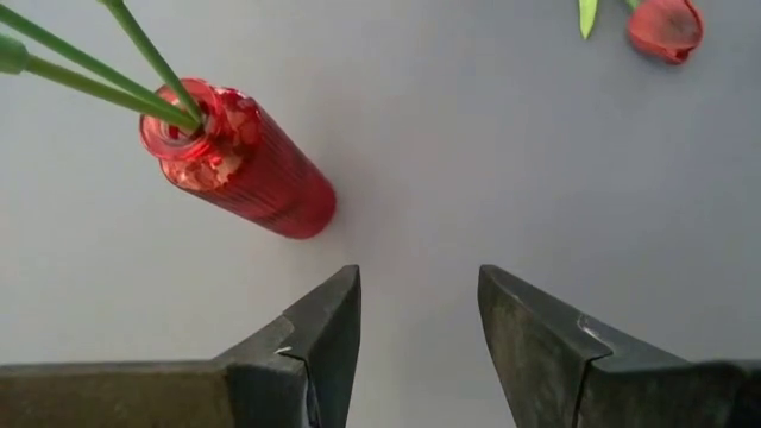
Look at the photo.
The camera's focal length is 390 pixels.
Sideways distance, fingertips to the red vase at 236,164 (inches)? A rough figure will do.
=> 3 left
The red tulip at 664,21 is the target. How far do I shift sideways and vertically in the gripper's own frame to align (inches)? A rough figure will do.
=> 6 right and 4 up
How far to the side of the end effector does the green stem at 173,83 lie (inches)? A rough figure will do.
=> 4 left
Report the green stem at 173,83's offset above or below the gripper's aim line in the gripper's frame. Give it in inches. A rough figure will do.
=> 2 up
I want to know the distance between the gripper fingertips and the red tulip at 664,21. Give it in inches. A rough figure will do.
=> 10
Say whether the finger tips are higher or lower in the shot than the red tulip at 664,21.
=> lower
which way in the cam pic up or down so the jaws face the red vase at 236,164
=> up
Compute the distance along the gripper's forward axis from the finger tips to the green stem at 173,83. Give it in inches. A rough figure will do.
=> 2
